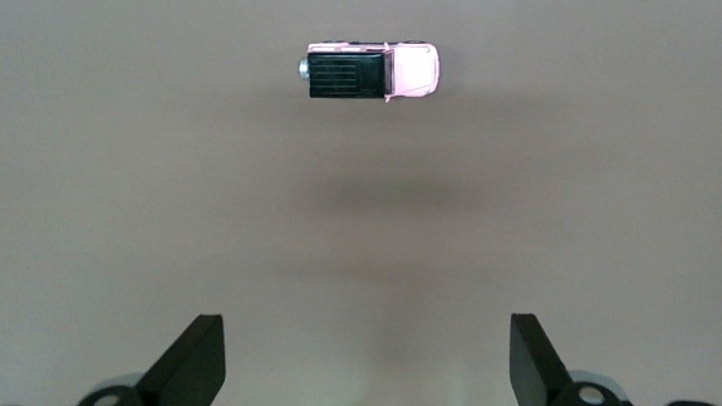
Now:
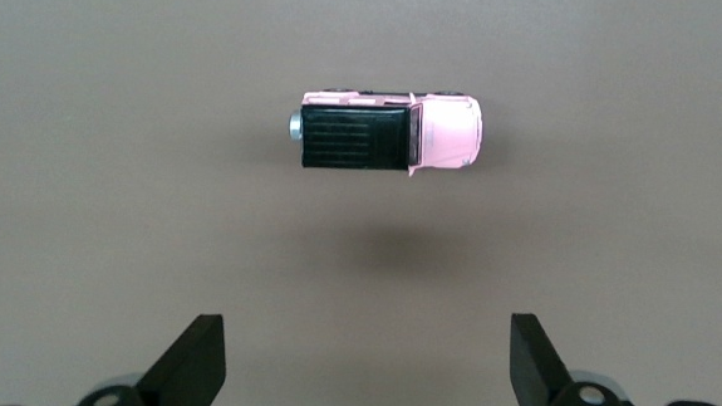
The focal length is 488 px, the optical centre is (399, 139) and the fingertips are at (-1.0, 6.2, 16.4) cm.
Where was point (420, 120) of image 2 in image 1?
[392, 61]
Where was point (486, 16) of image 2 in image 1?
out of view
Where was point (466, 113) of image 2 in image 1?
[426, 56]
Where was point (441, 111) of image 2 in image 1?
[407, 55]
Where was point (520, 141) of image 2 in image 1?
[469, 76]
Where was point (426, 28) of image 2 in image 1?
out of view
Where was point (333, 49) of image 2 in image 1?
[328, 11]
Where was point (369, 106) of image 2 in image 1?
[356, 52]
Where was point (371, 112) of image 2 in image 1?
[357, 56]
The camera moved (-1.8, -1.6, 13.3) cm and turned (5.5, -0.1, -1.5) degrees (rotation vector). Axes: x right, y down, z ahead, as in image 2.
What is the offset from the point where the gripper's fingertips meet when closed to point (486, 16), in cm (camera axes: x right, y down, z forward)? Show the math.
Match in image 1: out of view, so can't triangulate
Depth by eye ≈ 34.6 cm
Right of the camera = (x - centre x) · depth / focal length = (486 - 399) · 34.6 / 488 = 6.2 cm
Down from the camera = (y - centre y) · depth / focal length = (16 - 139) · 34.6 / 488 = -8.7 cm
Offset = (right, down, depth) - fingertips = (6.2, -8.7, 34.6) - (-1.0, 6.2, 16.4) = (7.2, -14.9, 18.2) cm
Would the fingertips close on that exact spot? no
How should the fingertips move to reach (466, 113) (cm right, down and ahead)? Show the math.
Match in image 1: (426, 56)
Lens distortion: small
With the camera's turn undone = (426, 56) rotated by (-5.5, 0.1, 1.5) degrees = (428, 104)
Shift in x = 428 - 466 = -38 px
Pixels from centre = 428 - 399 = 29 px
Depth = (focal length · move right - pixels from centre · move ahead) / shift = (488 · (-1.8) - 29 · 13.3) / (-38) = (-878.4 - 385.7) / (-38) = -1264.1 / (-38) = 33.3 cm
Right of the camera = (x - centre x) · depth / focal length = (466 - 399) · 33.3 / 488 = 4.6 cm
Down from the camera = (y - centre y) · depth / focal length = (113 - 139) · 33.3 / 488 = -1.8 cm
Offset = (right, down, depth) - fingertips = (4.6, -1.8, 33.3) - (-1.0, 6.2, 16.4) = (5.6, -8.0, 16.9) cm
Would the fingertips close on that exact spot? no
